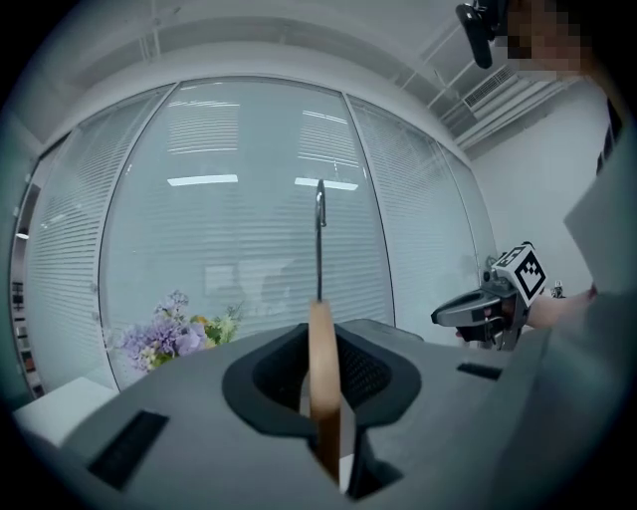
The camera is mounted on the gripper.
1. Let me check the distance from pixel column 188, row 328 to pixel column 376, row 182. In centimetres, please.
Roughly 80.0 cm.
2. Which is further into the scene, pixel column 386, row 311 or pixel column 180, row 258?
Pixel column 386, row 311.
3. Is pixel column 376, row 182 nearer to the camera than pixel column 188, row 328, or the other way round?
Pixel column 188, row 328.
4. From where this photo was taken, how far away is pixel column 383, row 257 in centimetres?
Roughly 57.7 cm.
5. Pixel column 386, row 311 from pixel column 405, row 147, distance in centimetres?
Roughly 107.8 cm.
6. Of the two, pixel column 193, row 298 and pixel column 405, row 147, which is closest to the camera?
Pixel column 193, row 298.
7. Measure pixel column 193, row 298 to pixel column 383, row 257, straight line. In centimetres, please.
Roughly 66.6 cm.
